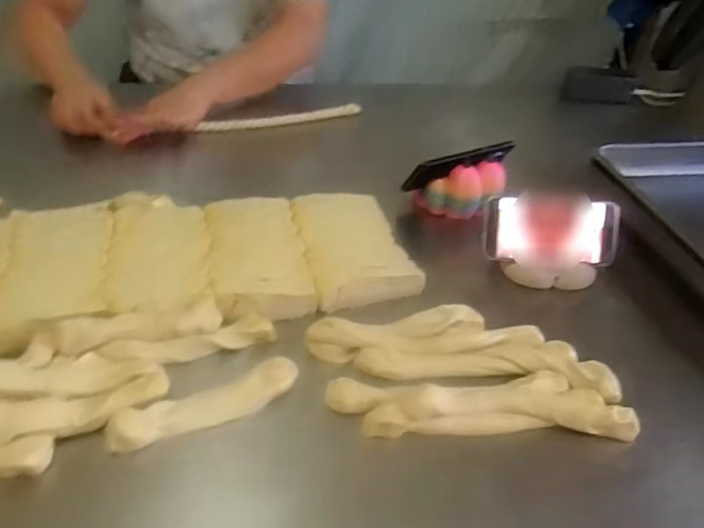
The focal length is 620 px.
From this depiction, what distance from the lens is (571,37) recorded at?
1864 mm

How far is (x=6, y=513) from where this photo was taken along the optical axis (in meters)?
0.470

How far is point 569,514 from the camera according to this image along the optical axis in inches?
19.20

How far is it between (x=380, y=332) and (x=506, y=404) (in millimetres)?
140

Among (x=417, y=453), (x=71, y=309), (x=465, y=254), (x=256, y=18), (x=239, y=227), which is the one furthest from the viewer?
(x=256, y=18)

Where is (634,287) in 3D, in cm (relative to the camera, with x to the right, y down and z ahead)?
(35.5, 3.1, 79.4)

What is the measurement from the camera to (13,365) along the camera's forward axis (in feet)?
1.774

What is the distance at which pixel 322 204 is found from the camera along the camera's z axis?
0.787 metres

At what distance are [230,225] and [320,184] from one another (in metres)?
0.854

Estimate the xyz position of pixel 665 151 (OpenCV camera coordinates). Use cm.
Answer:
(58.3, -20.8, 119.0)

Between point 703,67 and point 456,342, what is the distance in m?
1.583

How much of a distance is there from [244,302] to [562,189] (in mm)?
395

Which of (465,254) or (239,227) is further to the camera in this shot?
(465,254)

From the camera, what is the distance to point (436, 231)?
34.55 inches

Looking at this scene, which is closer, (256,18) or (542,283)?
(542,283)

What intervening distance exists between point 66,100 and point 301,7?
464mm

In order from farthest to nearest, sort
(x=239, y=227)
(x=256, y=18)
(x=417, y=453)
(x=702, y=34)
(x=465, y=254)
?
(x=702, y=34) → (x=256, y=18) → (x=465, y=254) → (x=239, y=227) → (x=417, y=453)

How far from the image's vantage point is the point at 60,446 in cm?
50.1

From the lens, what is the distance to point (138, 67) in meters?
1.299

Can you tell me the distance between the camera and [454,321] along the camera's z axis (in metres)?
0.633

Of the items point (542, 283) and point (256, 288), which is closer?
point (256, 288)

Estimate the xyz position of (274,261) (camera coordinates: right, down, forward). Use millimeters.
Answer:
(-85, -2, 686)

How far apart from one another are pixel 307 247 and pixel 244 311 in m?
0.119
